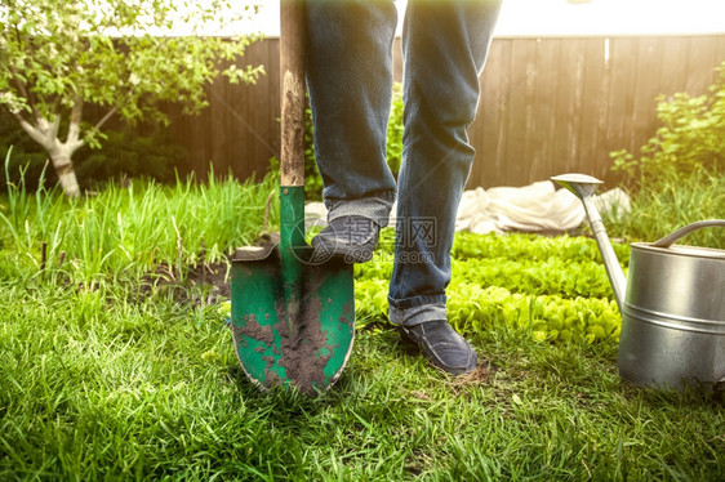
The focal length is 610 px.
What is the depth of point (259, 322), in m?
1.065
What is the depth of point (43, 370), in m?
1.020
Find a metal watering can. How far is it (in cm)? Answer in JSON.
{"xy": [665, 303], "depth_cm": 112.1}
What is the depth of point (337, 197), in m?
1.171
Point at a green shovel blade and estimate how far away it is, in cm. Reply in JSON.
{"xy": [290, 313], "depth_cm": 107.3}
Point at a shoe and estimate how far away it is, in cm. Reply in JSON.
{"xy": [441, 346], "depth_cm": 122.4}
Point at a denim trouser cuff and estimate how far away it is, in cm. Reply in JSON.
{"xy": [361, 209], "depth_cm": 115.6}
